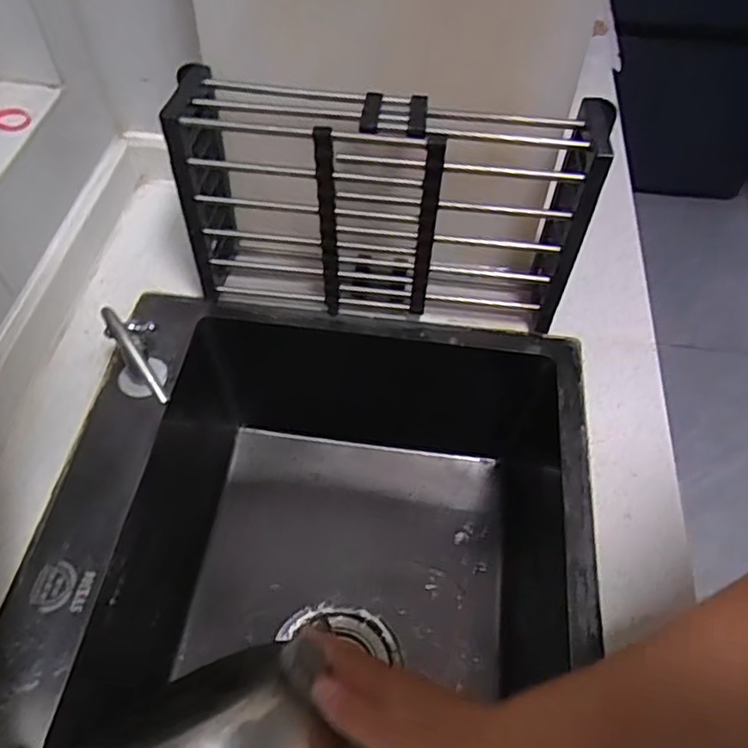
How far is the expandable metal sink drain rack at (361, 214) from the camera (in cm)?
57.9
